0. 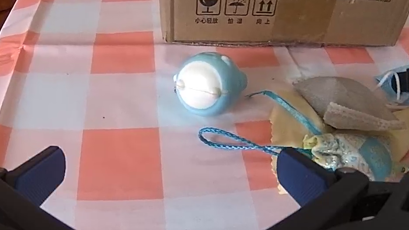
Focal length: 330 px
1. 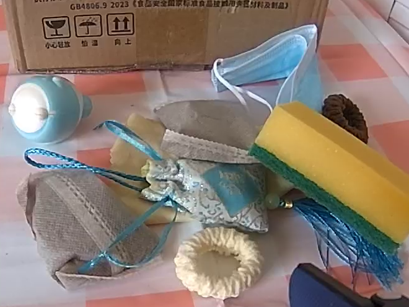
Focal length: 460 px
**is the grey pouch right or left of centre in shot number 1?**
Left.

